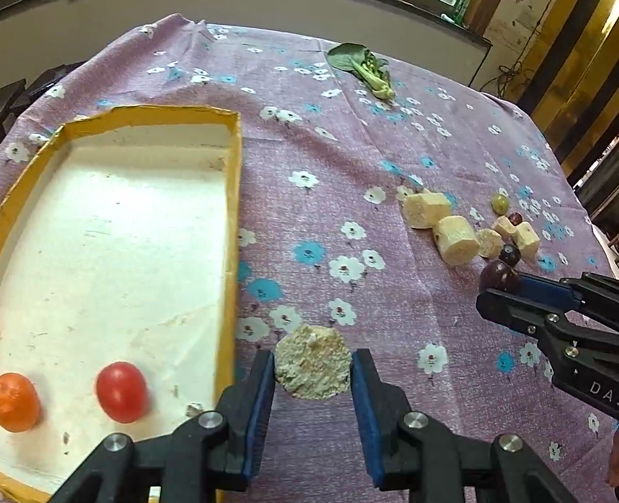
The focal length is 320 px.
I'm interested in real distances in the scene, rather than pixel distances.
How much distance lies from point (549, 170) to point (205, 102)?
62.1cm

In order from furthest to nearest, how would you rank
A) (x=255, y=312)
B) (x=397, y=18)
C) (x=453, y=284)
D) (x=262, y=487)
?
1. (x=397, y=18)
2. (x=453, y=284)
3. (x=255, y=312)
4. (x=262, y=487)

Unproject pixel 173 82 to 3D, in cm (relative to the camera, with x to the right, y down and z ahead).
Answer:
(-17.2, -21.8, 34.3)

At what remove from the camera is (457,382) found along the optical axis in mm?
203

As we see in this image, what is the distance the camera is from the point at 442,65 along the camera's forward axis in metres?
1.21

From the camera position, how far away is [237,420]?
77 millimetres

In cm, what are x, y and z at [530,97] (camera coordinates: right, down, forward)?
(106.1, -77.0, 115.0)

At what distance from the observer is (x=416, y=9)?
996 millimetres

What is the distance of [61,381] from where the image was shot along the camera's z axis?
139mm

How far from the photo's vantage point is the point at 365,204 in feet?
0.95

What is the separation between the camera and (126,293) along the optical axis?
186mm

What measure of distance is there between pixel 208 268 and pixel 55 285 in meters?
0.12

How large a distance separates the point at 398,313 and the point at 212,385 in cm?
13.9

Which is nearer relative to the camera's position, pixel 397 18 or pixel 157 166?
pixel 157 166

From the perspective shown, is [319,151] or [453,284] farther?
[319,151]

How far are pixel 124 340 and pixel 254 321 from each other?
3.36 inches

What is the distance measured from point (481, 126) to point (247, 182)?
1.609 feet

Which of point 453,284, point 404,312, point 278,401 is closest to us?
point 278,401

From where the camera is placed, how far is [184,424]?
0.234 ft

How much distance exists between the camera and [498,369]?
0.716ft

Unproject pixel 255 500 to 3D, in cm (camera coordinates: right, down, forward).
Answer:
(-3.0, 13.3, 13.2)

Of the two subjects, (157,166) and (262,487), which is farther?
(157,166)

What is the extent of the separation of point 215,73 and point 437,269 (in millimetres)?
385
